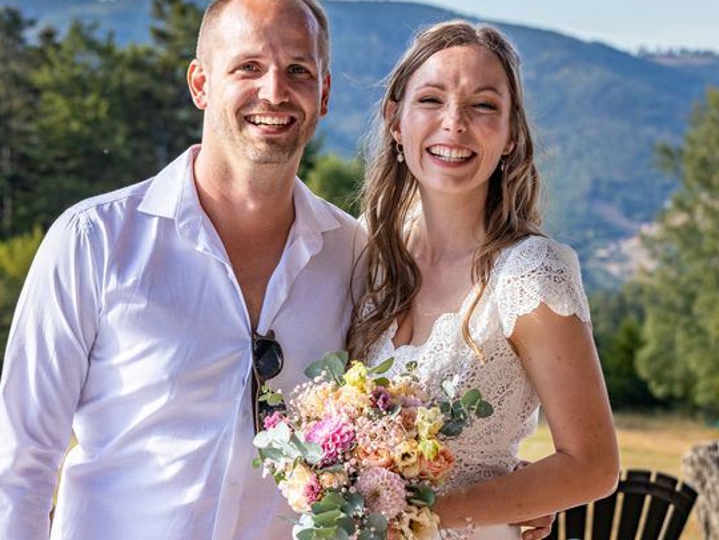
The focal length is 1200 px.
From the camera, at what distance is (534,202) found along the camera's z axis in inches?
86.9

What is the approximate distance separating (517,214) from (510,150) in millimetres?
115

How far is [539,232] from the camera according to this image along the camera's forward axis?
83.4 inches

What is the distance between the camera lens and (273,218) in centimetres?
206

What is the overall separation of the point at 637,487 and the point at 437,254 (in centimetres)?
159

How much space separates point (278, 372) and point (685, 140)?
545 inches

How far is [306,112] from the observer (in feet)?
6.58

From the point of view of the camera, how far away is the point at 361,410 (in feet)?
5.44

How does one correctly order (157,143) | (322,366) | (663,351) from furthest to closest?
(663,351)
(157,143)
(322,366)

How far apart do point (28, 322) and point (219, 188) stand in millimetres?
393

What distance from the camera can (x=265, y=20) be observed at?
1.99m

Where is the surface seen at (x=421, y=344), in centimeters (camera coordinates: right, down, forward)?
(11, 13, 208)

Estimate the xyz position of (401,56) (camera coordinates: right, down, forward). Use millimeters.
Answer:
(77, -389, 2197)

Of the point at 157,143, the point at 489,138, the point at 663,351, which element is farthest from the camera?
the point at 663,351

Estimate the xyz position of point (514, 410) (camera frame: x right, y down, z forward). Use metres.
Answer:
(0.26, 0.23, 2.02)

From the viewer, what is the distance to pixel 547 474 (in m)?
1.86

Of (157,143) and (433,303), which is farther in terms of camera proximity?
(157,143)

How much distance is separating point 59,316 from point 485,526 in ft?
2.47

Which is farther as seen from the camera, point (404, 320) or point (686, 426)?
point (686, 426)

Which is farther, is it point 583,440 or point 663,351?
point 663,351

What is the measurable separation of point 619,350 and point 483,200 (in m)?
12.1

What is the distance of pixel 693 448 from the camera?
22.2ft

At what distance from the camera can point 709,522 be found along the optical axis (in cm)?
725
